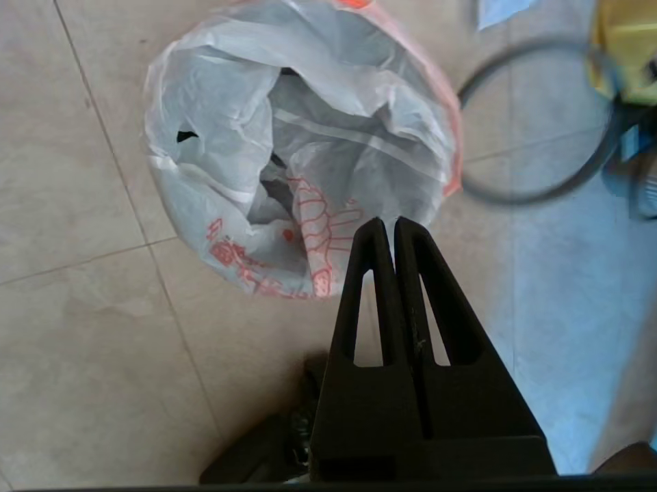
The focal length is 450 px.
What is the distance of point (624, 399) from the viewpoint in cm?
110.0

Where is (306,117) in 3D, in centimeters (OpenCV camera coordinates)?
(-2.3, -13.3, 46.5)

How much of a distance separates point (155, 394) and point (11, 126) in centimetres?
42.7

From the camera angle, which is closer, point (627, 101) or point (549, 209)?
point (627, 101)

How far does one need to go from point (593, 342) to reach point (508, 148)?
546 millimetres

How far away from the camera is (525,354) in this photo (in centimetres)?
94.2

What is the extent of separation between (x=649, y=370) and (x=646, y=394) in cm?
8.2

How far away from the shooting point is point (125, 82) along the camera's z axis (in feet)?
1.872

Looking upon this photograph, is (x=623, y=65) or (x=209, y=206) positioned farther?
(x=623, y=65)

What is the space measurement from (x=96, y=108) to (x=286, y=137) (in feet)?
0.876

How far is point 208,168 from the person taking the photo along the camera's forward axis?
379 mm

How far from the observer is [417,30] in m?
0.648

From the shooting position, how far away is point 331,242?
44.4 centimetres

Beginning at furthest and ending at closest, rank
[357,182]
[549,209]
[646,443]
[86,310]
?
[646,443] → [549,209] → [86,310] → [357,182]

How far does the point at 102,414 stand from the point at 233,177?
1.708 feet

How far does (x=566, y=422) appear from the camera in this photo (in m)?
1.060

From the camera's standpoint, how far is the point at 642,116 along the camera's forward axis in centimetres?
67.1

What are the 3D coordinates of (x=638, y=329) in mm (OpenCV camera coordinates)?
(751, 203, 1024)

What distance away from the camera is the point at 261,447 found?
0.694 meters

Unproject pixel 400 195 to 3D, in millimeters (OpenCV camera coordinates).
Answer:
(69, -48, 419)

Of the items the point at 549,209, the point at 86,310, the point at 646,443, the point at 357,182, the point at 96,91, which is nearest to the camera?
the point at 357,182

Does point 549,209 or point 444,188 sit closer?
point 444,188

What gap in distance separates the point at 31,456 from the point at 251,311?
0.391 metres
